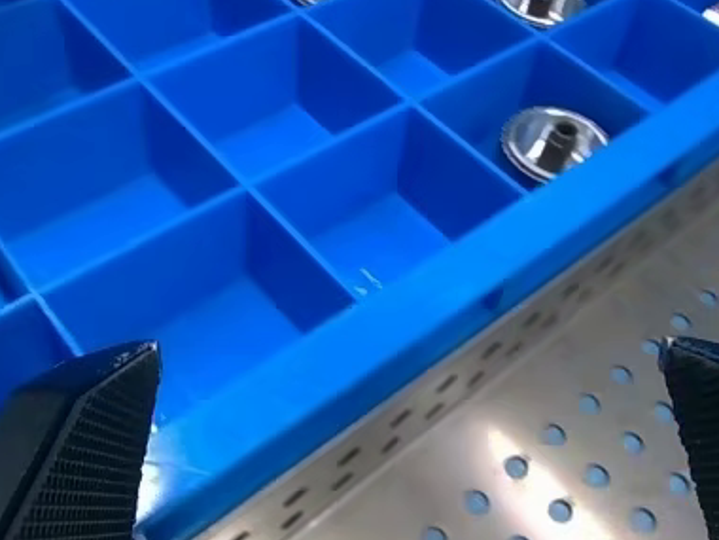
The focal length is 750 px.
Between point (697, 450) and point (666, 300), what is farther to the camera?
point (666, 300)

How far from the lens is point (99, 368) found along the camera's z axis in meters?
0.084

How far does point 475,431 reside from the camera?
0.211 m

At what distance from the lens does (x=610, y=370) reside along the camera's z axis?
0.752 feet

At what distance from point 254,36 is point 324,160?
54 millimetres

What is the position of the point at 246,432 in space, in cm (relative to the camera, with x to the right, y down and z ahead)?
(-2.0, 2.9, 13.2)

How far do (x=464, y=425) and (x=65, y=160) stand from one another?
13.9 centimetres

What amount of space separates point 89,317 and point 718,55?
227 millimetres

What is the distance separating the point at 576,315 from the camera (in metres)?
0.236

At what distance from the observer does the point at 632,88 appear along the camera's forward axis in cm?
28.8

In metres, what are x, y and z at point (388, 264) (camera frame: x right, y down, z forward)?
(0.009, -0.002, 0.232)

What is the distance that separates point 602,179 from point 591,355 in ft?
0.214

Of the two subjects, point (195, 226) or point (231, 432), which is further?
point (195, 226)

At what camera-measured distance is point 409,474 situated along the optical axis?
201mm

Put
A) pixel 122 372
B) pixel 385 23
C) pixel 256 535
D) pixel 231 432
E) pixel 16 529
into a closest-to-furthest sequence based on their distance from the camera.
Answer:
pixel 16 529 < pixel 122 372 < pixel 231 432 < pixel 256 535 < pixel 385 23

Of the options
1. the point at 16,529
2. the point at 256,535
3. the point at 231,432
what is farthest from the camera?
the point at 256,535

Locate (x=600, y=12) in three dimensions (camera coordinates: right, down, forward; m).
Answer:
(0.085, -0.091, 0.267)

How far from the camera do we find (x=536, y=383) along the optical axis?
0.728 feet

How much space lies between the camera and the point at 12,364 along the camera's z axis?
17.3 cm

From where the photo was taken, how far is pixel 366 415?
162 millimetres

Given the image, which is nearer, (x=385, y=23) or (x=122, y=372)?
(x=122, y=372)

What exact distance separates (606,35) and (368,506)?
19.1 centimetres

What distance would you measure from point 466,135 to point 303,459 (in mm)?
141
